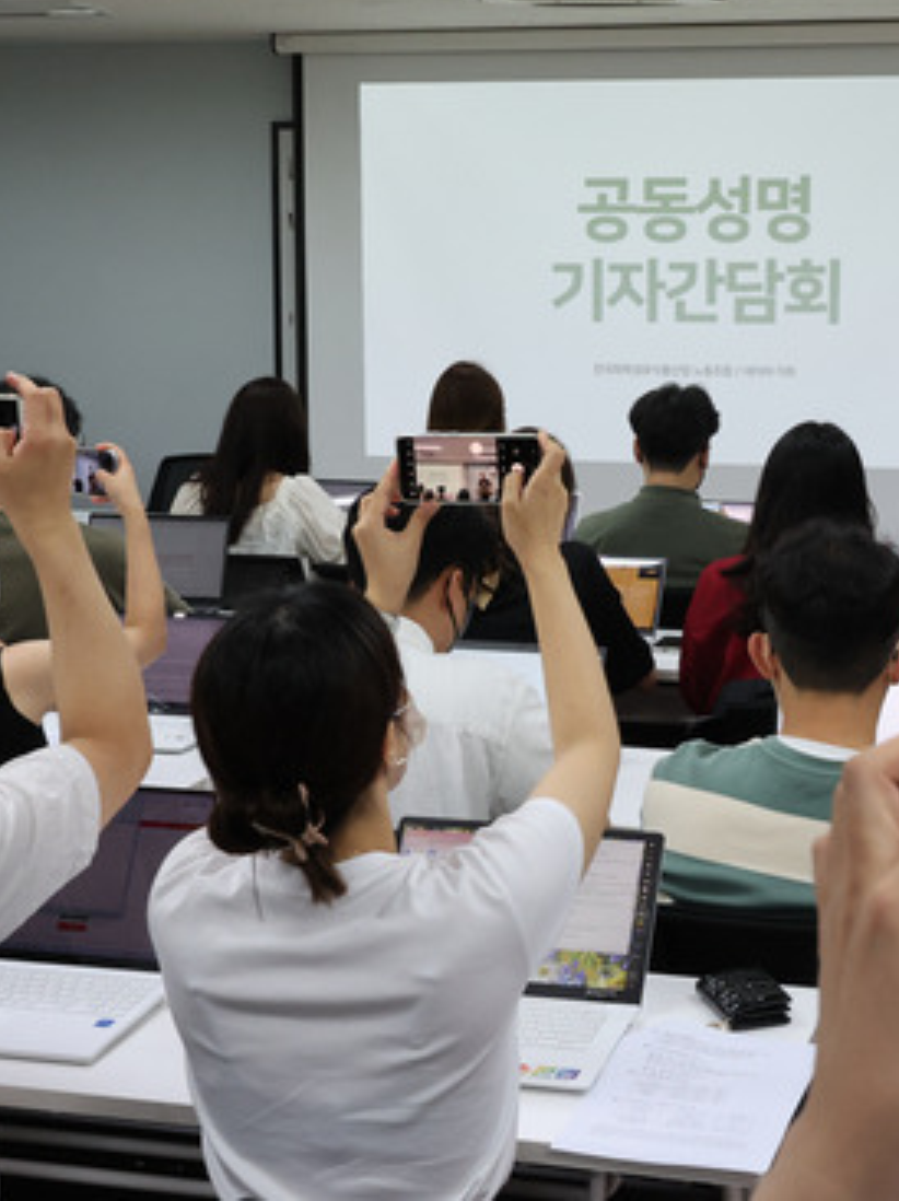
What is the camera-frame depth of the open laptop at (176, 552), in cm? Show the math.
Edge pixels: (90, 520), (227, 532)
Physical size parallel to the image plane ≈ 36.6 cm
Apparent size = sqrt((227 - 90)^2 + (532 - 520)^2) = 138 px
Focal length ≈ 1960 px
Depth = focal length * physical size / apparent size = 1960 * 36.6 / 138 = 519.8 cm
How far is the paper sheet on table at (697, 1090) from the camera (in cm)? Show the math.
Edge pixels: (551, 1145), (812, 1047)
Physical size parallel to the image plane ≈ 31.3 cm
Apparent size = sqrt((812 - 551)^2 + (1145 - 1047)^2) = 279 px
Depth = focal length * physical size / apparent size = 1960 * 31.3 / 279 = 219.9 cm
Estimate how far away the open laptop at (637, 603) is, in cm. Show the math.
Edge pixels: (649, 558), (649, 639)
Physical size parallel to the image plane ≈ 20.6 cm
Apparent size = 639 - 558 = 81 px
Depth = focal length * physical size / apparent size = 1960 * 20.6 / 81 = 498.5 cm
